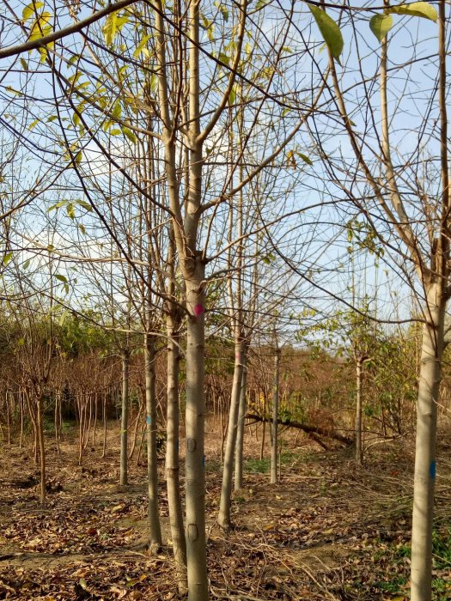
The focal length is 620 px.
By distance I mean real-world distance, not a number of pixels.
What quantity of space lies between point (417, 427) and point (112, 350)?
9.01m

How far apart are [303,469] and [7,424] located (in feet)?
26.0

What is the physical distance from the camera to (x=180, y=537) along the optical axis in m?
4.96

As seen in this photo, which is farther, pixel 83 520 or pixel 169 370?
pixel 83 520

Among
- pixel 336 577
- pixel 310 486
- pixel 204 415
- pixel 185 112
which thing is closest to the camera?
pixel 204 415

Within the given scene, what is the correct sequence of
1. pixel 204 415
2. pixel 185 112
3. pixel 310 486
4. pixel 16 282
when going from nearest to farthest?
1. pixel 204 415
2. pixel 185 112
3. pixel 16 282
4. pixel 310 486

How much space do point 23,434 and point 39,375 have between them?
7055mm

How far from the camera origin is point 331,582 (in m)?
4.78

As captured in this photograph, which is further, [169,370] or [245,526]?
[245,526]

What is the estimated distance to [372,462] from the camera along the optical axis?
429 inches

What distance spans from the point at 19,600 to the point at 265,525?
337cm

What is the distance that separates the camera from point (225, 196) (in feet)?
10.5

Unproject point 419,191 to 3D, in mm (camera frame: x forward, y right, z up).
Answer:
(2302, 711, 394)

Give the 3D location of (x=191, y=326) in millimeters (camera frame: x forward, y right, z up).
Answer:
(3268, -175, -141)

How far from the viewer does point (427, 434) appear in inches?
99.5

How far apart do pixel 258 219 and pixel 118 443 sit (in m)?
11.0

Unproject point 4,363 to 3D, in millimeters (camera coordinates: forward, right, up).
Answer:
(14261, -5024, -1456)

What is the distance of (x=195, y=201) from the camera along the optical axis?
11.1ft

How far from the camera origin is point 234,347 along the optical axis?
8198 mm

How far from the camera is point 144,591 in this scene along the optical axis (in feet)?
15.5

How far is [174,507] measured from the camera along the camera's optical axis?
505 centimetres

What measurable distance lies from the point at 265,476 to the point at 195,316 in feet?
26.1
